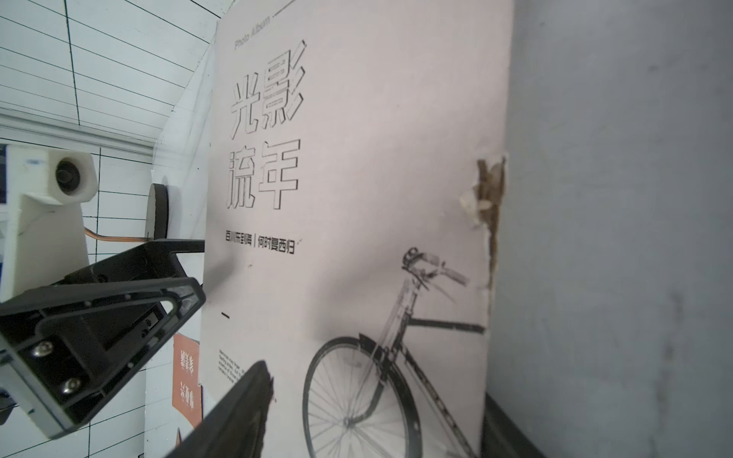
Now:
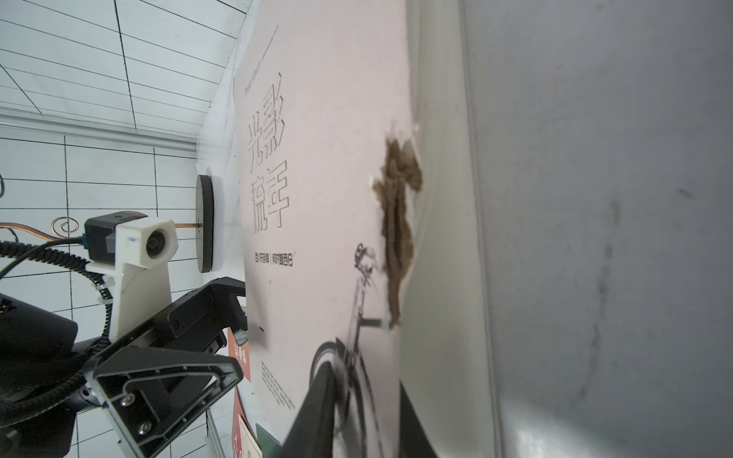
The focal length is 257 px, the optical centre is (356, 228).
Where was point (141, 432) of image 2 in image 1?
moved
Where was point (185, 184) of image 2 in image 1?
[136, 192]
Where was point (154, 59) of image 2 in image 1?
[108, 52]
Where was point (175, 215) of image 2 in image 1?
[119, 226]
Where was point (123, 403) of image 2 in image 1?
moved
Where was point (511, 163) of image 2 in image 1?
[535, 222]
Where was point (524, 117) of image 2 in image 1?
[551, 173]
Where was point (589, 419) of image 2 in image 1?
out of view
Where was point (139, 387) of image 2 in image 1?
moved
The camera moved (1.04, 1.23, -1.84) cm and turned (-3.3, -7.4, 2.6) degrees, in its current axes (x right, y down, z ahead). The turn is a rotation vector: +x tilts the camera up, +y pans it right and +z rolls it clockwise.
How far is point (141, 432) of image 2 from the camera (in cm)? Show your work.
Match in image 1: it moved, so can't triangulate
Depth by eye ≈ 15.8 cm
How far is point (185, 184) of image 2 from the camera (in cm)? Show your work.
Match in image 1: (136, 192)
Lens distortion: small
Corrected for the turn = (136, 192) rotated by (3.3, 7.4, -2.6) degrees = (185, 189)
Parallax in y = 189 - 184 = 5 px, too small to triangulate
Depth by eye ≈ 74.2 cm
